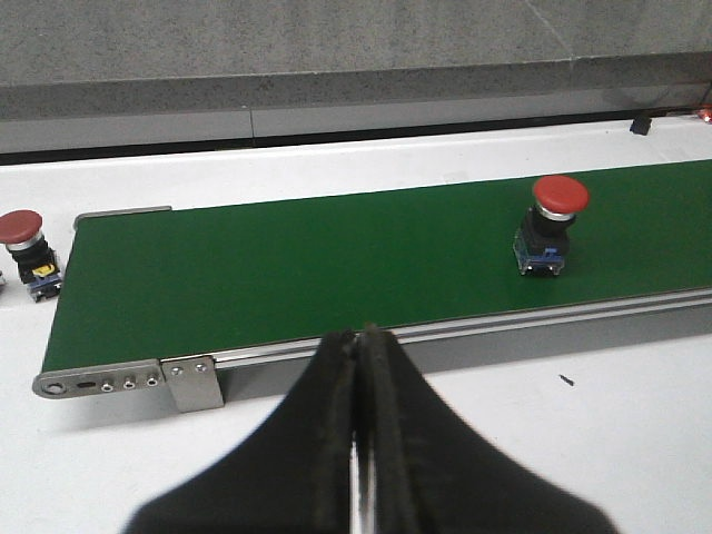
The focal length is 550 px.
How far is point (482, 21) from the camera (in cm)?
68.1
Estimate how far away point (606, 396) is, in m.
0.445
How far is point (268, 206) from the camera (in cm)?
48.1
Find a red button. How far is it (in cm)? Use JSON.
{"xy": [560, 194], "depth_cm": 39.8}
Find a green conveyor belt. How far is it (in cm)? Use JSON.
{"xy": [164, 284], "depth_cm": 41.6}
